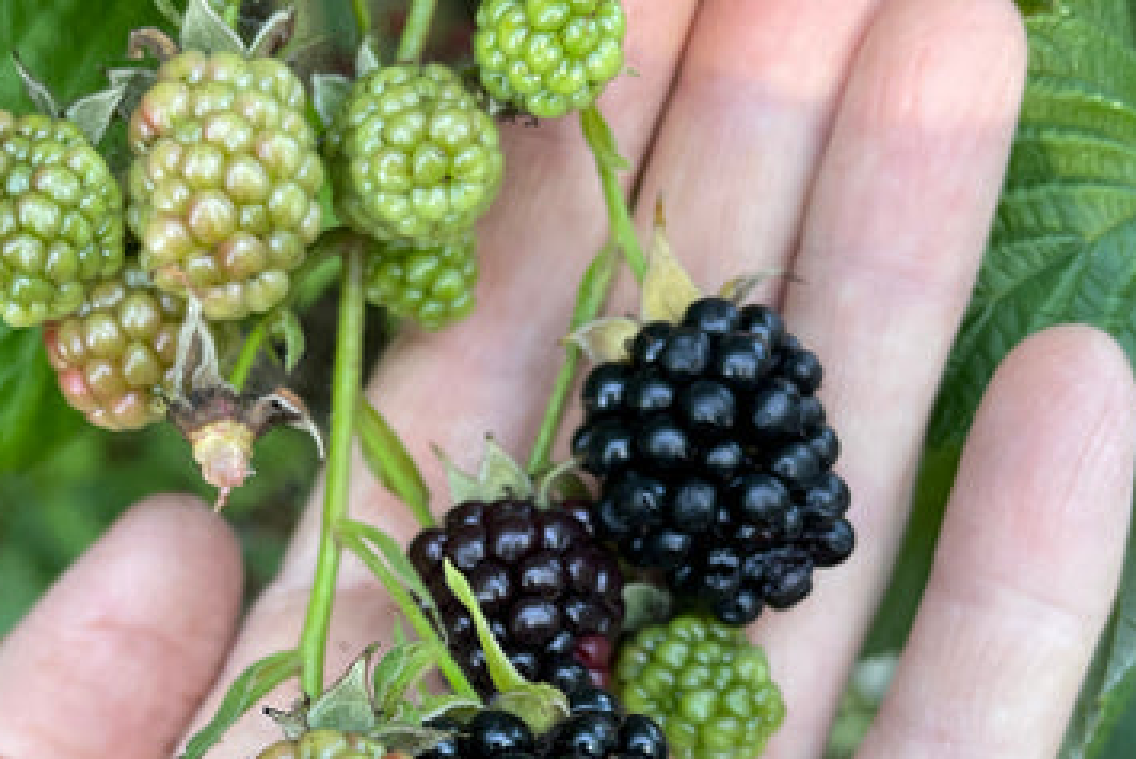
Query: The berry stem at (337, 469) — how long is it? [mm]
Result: 41 mm.
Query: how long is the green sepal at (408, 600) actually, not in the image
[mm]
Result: 19 mm.
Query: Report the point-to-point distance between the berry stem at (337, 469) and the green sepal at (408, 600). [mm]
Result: 13 mm.
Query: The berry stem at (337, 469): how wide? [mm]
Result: 2 mm.
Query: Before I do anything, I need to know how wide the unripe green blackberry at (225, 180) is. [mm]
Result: 16 mm.
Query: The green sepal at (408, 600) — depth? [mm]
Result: 256 mm.
